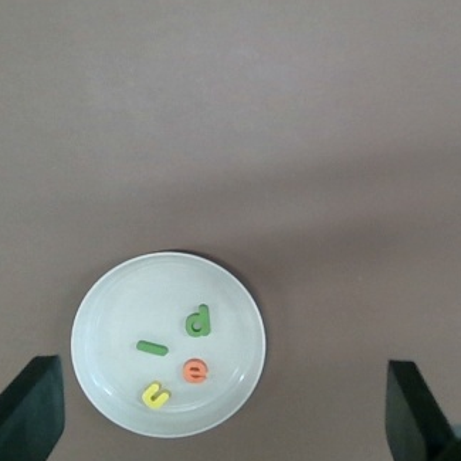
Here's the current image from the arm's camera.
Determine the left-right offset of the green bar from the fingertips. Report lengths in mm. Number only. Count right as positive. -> -111
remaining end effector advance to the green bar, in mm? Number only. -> 398
